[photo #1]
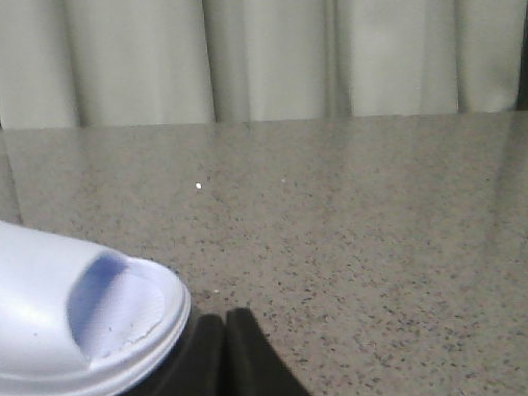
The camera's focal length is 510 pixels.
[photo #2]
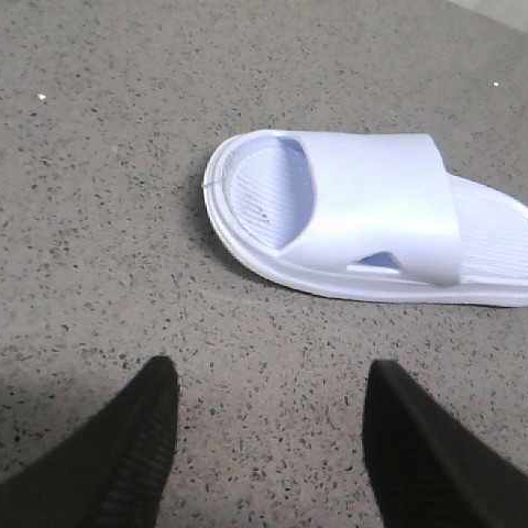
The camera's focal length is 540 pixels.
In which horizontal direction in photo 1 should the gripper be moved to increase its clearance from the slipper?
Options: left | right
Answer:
right
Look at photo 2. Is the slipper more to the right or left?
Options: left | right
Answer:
right
